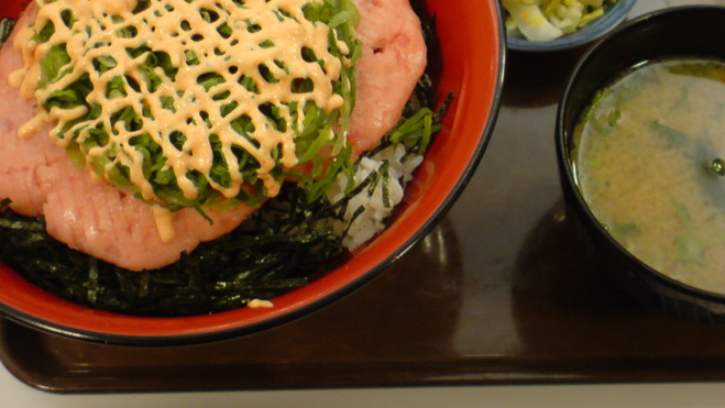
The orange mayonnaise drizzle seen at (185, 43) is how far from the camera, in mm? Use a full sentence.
From the viewpoint of this photo, the orange mayonnaise drizzle seen at (185, 43) is 294 mm away.
